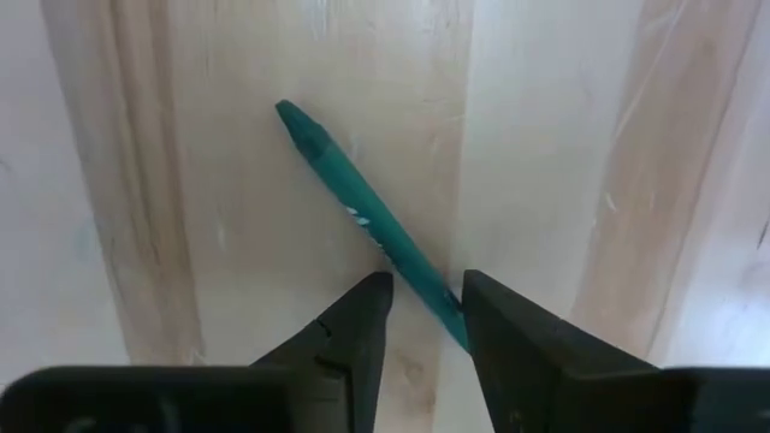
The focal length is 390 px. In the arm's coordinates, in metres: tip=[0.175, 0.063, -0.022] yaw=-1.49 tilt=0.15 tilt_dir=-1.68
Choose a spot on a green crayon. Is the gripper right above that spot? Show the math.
Green crayon: pixel (367, 223)
Going straight down, the gripper lands at: (424, 286)
Offset right in the picture ≈ -0.016 m
Offset up in the picture ≈ 0.022 m
Picture right, in the arm's axes = (cos(yaw), sin(yaw)) = (cos(-1.49), sin(-1.49)) = (0.081, -0.997)
Picture up, in the arm's axes = (-sin(yaw), cos(yaw)) = (0.997, 0.081)
Move = offset right × picture right + offset up × picture up = -0.016 × (0.081, -0.997) + 0.022 × (0.997, 0.081) = (0.021, 0.018) m
New position = tip + move = (0.175, 0.063) + (0.021, 0.018) = (0.196, 0.081) m
Length of the move = √(0.021² + 0.018²) = 0.028 m
Lined up (within 0.02 m)? 0.028 ≥ 0.02, so no
